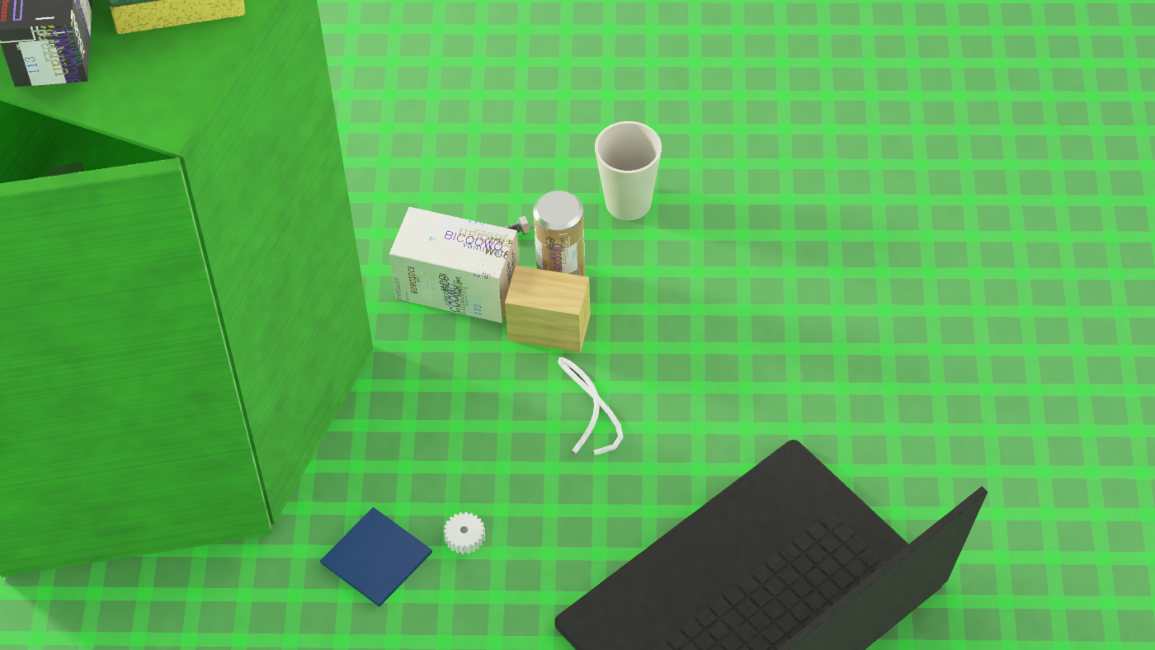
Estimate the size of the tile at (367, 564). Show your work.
True span ≈ 8.0 cm
Opposite edges: (349, 584), (402, 529)
Apparent span = √((402 − 349)² + (584 − 529)²) = 76 px
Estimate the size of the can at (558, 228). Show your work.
True span ≈ 9.0 cm
Opposite edges: (557, 190), (560, 271)
Apparent span = √((560 − 557)² + (271 − 190)²) = 81 px
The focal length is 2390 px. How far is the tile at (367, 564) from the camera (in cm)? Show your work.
Distance = focal length × true span ÷ apparent span = 2390 × 8.0 ÷ 76 = 251.6 cm
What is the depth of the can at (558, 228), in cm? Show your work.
Distance = focal length × true span ÷ apparent span = 2390 × 9.0 ÷ 81 = 265.6 cm
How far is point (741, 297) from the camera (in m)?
2.62
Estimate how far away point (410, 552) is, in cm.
244.0
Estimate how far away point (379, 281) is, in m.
2.65
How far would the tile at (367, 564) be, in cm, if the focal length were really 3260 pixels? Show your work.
Distance = focal length × true span ÷ apparent span = 3260 × 8.0 ÷ 76 = 343.2 cm
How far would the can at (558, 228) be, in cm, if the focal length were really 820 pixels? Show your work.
Distance = focal length × true span ÷ apparent span = 820 × 9.0 ÷ 81 = 91.1 cm
